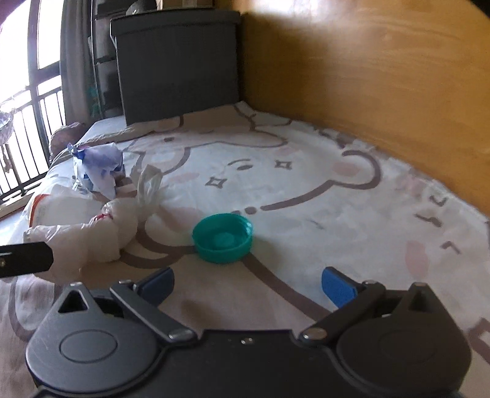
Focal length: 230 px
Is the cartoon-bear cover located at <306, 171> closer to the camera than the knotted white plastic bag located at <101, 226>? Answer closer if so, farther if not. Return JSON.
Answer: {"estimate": "farther"}
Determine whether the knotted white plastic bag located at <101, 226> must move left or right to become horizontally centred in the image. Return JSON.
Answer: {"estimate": "right"}
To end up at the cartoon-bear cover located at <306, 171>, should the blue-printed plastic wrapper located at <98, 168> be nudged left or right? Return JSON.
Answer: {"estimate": "right"}
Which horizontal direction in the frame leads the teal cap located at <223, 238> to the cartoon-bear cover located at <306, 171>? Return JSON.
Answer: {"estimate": "right"}
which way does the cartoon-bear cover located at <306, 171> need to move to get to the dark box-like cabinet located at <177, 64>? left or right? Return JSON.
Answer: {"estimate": "left"}
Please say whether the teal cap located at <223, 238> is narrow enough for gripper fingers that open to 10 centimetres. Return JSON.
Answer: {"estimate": true}
